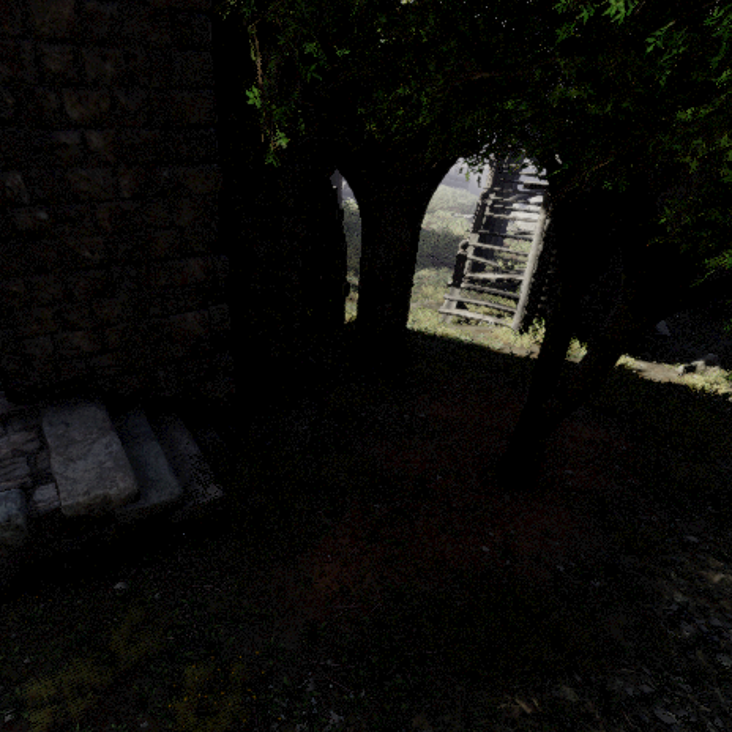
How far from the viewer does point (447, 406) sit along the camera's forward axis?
1031cm

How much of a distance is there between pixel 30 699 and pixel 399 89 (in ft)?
20.1

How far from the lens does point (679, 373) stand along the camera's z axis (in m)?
12.6

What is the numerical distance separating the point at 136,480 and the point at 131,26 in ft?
17.2

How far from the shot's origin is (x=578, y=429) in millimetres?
9786

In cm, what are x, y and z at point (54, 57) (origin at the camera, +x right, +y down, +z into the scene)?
(-347, -339, 555)

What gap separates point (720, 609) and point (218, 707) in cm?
566

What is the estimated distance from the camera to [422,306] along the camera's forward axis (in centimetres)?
1746

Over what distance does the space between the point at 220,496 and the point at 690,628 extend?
18.6 feet

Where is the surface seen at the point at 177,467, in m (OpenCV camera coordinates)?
(-2.71, 1.46, 6.87)

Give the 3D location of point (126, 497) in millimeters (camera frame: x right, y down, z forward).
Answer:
(-2843, 1563, 5616)

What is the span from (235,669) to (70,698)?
4.90 ft

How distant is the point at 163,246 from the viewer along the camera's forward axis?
7.04 metres

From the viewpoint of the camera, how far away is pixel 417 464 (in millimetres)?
8271

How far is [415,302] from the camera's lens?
18107 mm

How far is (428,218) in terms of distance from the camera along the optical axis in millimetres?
30790

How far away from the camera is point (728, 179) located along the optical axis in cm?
321
